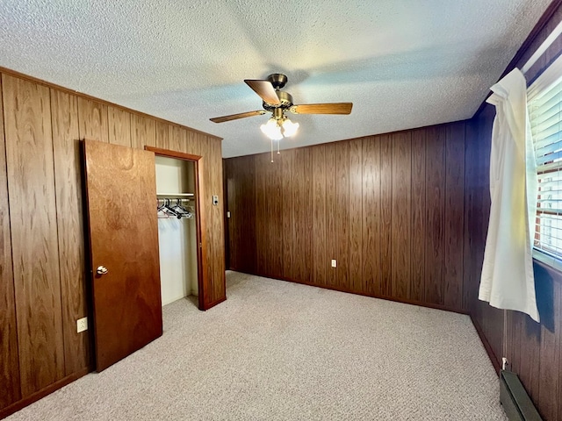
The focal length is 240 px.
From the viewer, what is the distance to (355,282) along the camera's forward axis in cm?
367

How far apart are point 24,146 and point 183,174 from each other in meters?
1.91

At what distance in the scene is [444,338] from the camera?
2.40 metres

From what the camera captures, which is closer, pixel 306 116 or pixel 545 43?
pixel 545 43

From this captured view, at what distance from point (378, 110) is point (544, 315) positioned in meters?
2.04

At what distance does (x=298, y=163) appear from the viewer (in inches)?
162

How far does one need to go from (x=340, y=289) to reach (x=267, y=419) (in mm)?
2466

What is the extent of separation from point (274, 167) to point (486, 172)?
2.99 metres

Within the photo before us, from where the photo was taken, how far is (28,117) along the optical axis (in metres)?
1.75

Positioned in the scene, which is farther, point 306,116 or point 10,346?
point 306,116

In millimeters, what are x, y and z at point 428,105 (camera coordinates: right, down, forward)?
(1482, -1051, 2367)

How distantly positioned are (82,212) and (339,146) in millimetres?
3290

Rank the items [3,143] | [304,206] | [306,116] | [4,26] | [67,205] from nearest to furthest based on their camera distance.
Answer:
[4,26] → [3,143] → [67,205] → [306,116] → [304,206]

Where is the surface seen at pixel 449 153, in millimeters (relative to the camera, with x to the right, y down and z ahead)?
(2104, -709, 2957)

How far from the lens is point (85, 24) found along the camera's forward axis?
1.22 m

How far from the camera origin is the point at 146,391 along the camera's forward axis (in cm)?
182

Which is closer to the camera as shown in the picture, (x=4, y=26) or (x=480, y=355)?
(x=4, y=26)

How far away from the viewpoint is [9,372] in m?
1.65

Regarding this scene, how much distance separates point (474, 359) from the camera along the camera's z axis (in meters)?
2.09

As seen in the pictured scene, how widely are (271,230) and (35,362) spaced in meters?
3.26

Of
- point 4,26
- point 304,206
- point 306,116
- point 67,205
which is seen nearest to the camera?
point 4,26

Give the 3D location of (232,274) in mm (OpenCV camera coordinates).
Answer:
(-988, 1309, 4793)

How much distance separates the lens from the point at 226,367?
6.79 ft
